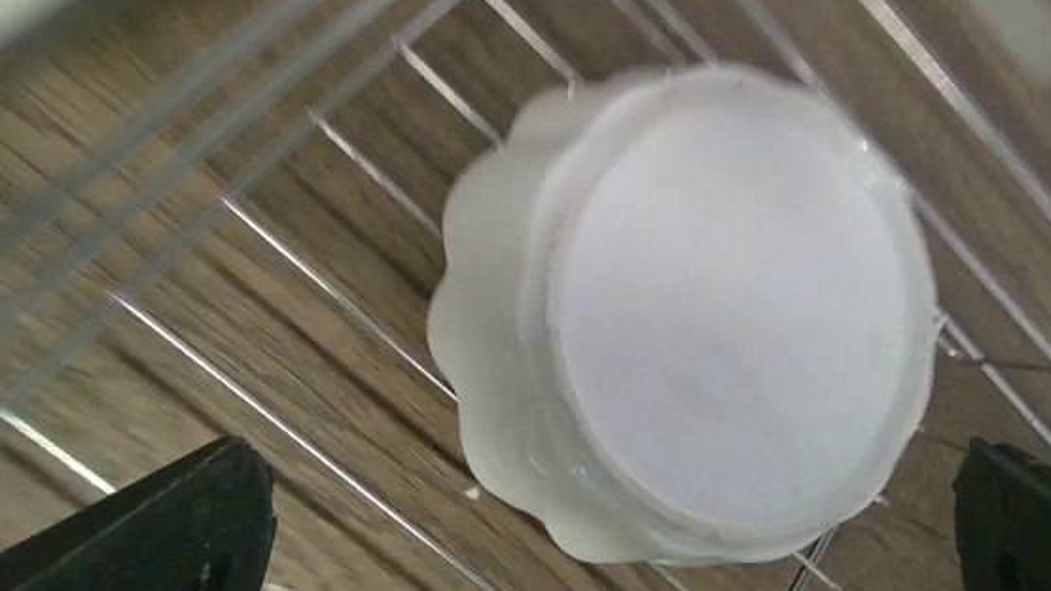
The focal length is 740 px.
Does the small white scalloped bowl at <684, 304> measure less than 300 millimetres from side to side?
Yes.
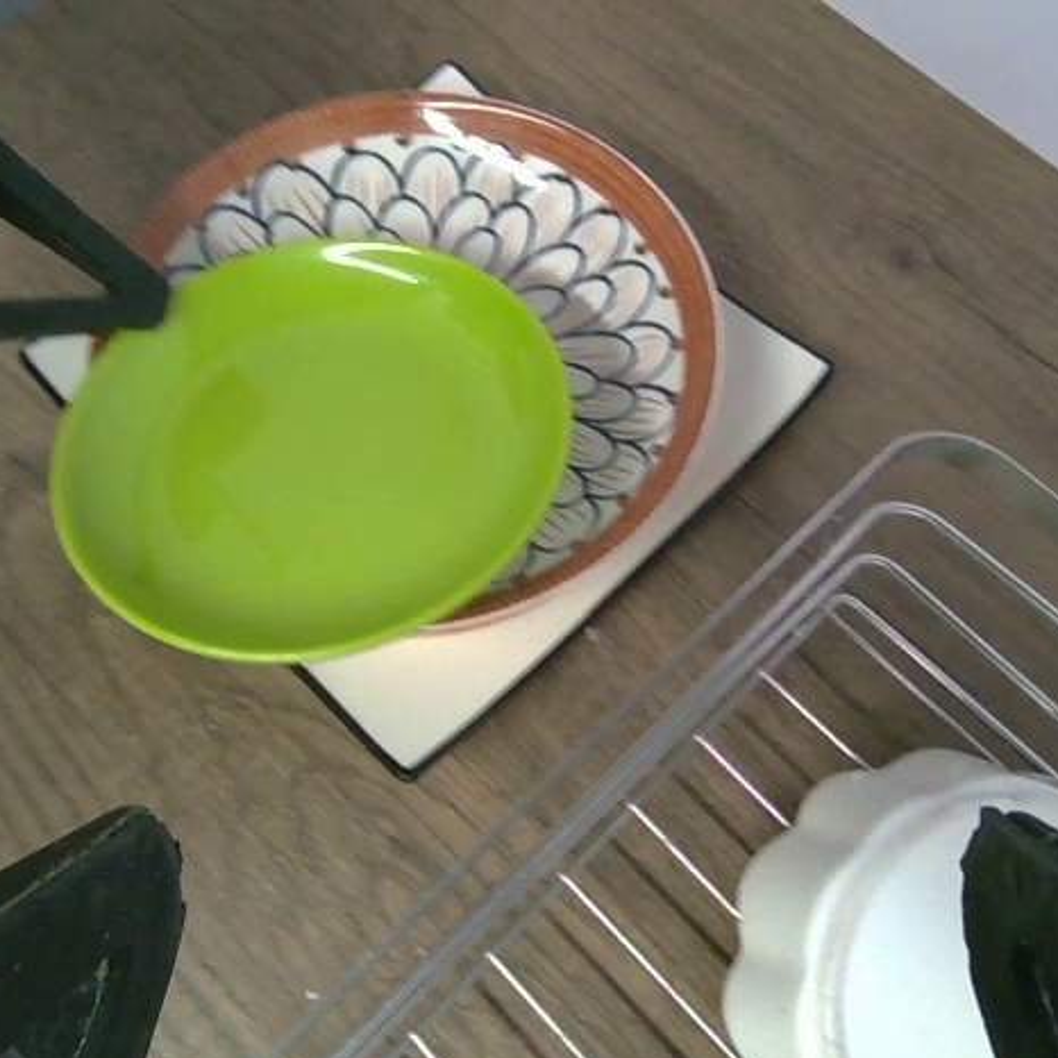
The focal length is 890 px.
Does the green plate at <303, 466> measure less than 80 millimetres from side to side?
No.
